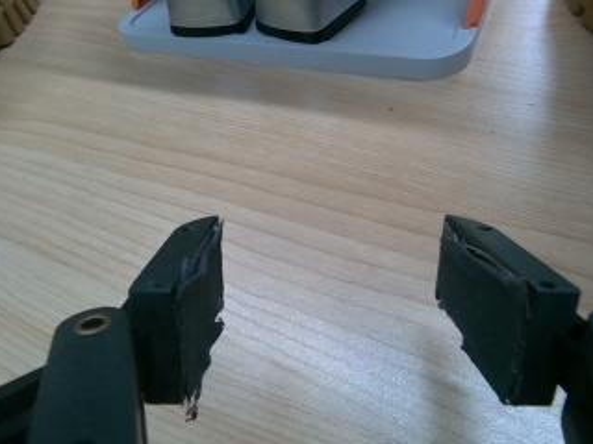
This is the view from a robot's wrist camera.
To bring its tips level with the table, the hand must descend 0.037 meters.
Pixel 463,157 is 0.000 meters above the table.
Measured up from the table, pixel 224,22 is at 0.019 meters.
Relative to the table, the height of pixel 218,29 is 0.016 meters.
